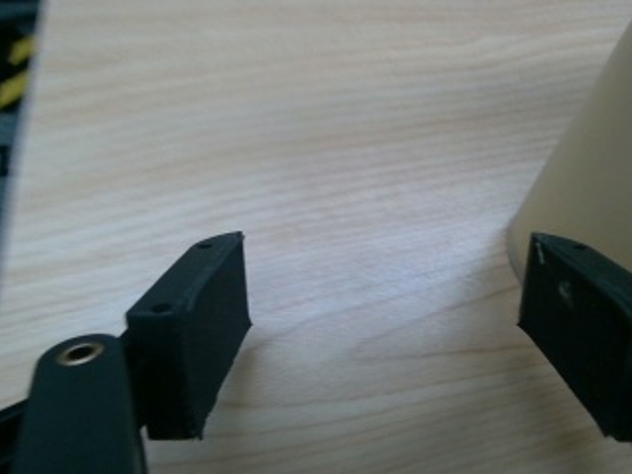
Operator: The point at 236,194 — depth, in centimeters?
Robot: Looks like 13.8 centimeters.
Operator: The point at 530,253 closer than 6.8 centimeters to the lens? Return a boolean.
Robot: false
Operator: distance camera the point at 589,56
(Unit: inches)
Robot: Around 7.6 inches.
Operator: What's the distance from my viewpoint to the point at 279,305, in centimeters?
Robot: It's roughly 11.7 centimeters from the lens.
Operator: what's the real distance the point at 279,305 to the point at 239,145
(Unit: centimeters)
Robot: I get 6.2 centimeters.
